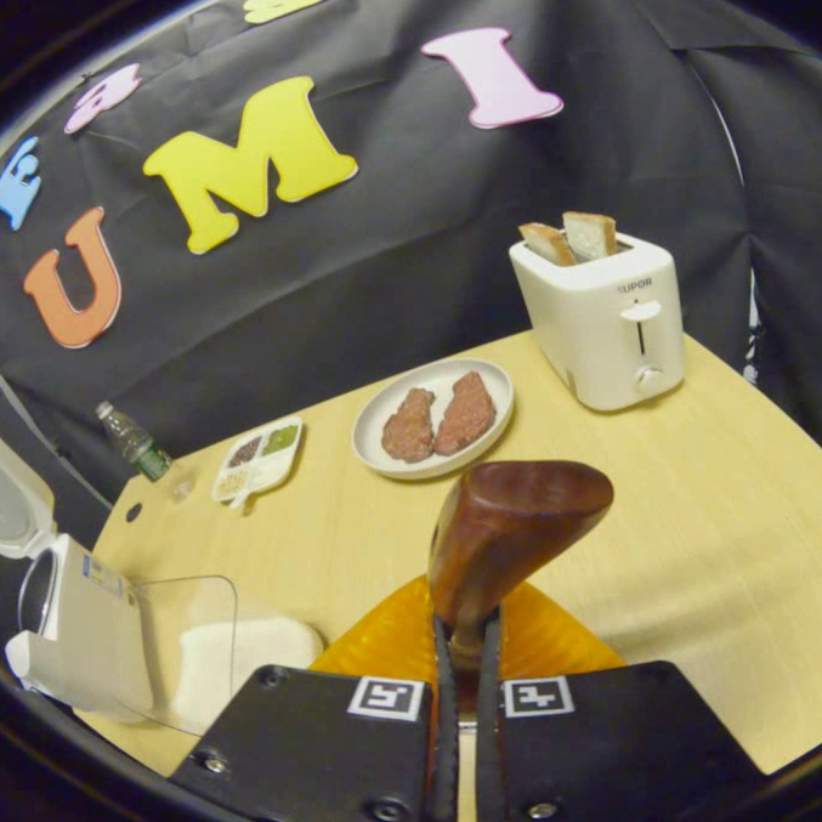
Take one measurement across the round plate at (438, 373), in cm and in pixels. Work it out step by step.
True size: about 20.1 cm
Edges: (354, 446), (514, 393)
Size in pixels = sqrt((514 - 354)^2 + (446 - 393)^2) = 169 px
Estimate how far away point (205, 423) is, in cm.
72.9
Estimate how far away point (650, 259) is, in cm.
27.5
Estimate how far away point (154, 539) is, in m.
0.46
